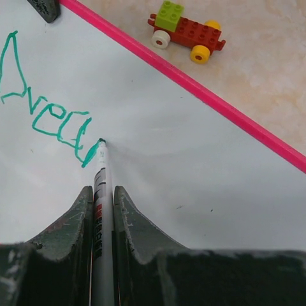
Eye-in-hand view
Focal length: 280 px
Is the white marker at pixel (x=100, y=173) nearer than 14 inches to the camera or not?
yes
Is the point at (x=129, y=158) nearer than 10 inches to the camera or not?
yes
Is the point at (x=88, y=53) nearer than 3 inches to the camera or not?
no
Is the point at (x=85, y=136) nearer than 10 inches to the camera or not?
yes
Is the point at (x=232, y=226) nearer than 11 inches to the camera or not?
yes
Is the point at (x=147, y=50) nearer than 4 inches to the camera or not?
no
